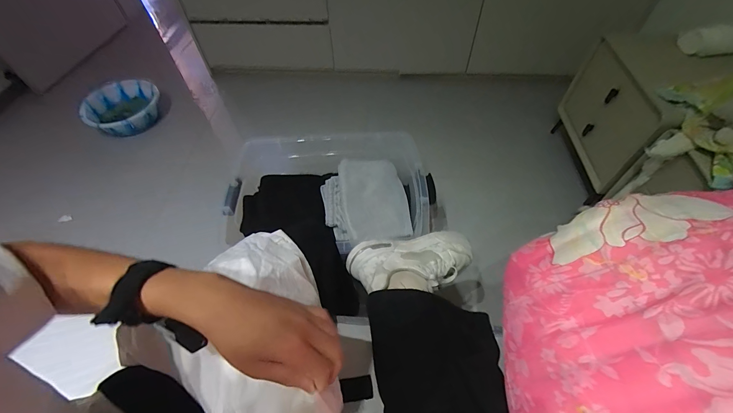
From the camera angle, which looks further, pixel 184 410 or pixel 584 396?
pixel 184 410

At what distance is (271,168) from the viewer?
45.46 inches

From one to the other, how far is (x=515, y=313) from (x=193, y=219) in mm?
1452

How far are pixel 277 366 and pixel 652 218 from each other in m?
0.409

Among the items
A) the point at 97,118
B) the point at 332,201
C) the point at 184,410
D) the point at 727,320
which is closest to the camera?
the point at 727,320

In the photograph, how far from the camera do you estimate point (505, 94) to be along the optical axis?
1.677 meters

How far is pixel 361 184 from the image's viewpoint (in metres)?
1.005

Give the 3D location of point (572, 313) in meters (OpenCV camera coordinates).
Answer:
(0.223, 0.116, 0.346)

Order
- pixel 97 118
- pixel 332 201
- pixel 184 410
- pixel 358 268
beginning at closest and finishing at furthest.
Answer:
1. pixel 184 410
2. pixel 358 268
3. pixel 332 201
4. pixel 97 118

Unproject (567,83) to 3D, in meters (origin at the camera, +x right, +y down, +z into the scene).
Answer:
(0.970, -0.593, 1.547)

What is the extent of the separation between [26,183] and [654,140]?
7.921 ft

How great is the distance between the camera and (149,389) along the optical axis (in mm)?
446

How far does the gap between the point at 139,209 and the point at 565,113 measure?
198.7 centimetres

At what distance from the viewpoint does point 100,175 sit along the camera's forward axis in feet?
4.758

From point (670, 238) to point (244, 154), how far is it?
113.1cm

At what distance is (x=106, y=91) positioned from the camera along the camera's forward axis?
56.74 inches

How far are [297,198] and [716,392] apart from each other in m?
0.959

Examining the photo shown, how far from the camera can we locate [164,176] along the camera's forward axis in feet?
4.797

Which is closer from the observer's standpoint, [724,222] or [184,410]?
[724,222]

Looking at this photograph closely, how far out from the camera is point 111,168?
1449mm

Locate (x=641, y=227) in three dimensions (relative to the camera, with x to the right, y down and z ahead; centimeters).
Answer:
(28.9, 2.2, 33.7)

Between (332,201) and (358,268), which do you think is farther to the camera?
(332,201)

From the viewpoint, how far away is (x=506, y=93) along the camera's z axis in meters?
1.676
